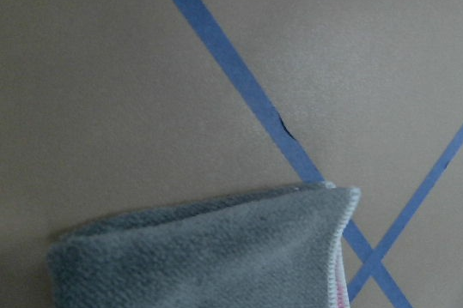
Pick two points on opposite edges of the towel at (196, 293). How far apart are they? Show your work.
Real size ≈ 12.8 cm
Opposite edges: (55, 303), (344, 284)
Size in pixels = sqrt((344 - 55)^2 + (303 - 284)^2) = 290 px
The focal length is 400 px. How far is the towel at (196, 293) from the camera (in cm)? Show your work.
Depth = focal length * real size / size in pixels = 400 * 12.8 / 290 = 17.7 cm
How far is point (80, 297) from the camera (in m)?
0.133
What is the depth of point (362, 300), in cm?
22.5
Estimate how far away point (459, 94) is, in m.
0.253
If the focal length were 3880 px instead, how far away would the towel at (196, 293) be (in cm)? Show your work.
Depth = focal length * real size / size in pixels = 3880 * 12.8 / 290 = 171.3 cm
